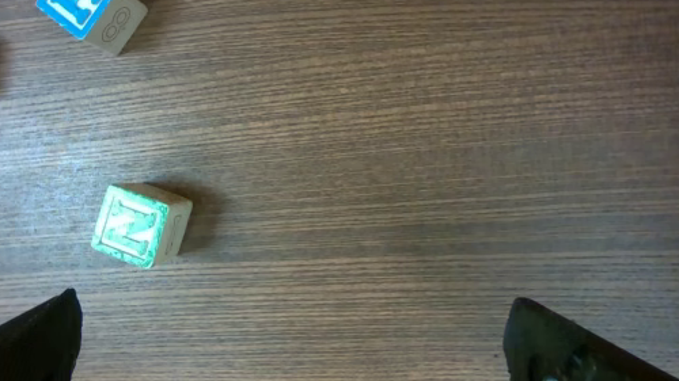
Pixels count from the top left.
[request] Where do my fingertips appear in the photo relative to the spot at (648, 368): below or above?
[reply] above
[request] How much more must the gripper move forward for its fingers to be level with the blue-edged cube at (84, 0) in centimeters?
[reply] 13.1
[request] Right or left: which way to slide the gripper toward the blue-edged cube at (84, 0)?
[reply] left
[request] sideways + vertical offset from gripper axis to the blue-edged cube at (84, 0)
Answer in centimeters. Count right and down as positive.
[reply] [-9.2, -5.4]
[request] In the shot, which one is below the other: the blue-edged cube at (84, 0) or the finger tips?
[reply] the finger tips
